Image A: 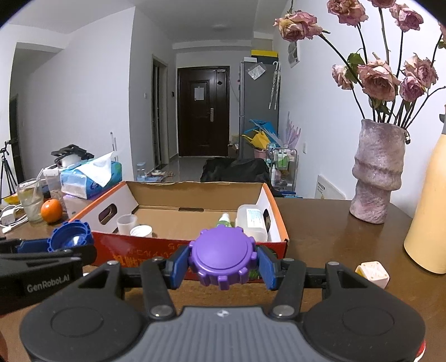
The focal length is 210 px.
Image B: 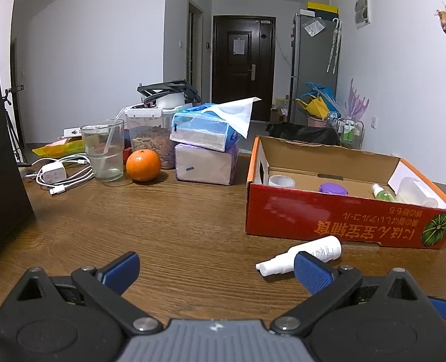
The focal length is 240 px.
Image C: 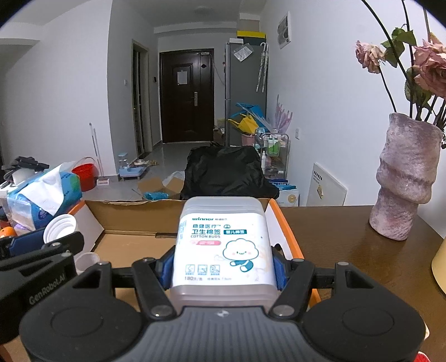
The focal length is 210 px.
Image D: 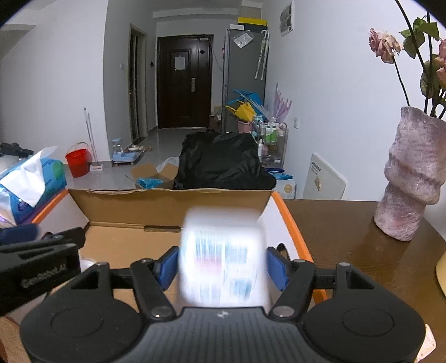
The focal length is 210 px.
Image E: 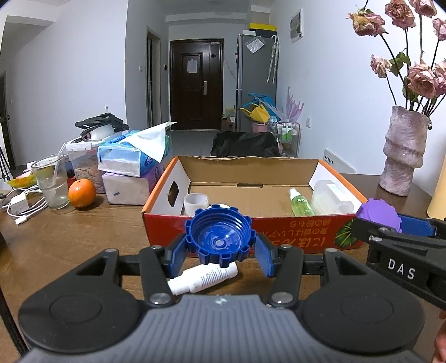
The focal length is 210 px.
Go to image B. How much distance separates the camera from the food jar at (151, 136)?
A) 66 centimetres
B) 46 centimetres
B
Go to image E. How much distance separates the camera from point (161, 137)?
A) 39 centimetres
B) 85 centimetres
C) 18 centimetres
A
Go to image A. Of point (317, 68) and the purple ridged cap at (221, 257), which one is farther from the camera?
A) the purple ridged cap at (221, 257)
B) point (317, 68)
B
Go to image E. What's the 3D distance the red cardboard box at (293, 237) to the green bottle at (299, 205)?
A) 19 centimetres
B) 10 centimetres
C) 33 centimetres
B
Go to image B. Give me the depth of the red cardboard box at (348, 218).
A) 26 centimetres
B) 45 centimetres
A
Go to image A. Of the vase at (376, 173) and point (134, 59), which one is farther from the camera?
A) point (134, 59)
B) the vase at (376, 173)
A
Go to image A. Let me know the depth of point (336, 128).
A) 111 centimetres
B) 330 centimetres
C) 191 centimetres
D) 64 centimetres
A
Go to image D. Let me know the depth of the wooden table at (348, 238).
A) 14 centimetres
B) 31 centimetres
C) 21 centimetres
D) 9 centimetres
B
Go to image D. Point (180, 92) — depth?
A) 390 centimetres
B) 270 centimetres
A
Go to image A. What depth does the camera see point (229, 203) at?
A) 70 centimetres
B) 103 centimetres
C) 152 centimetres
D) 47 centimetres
D
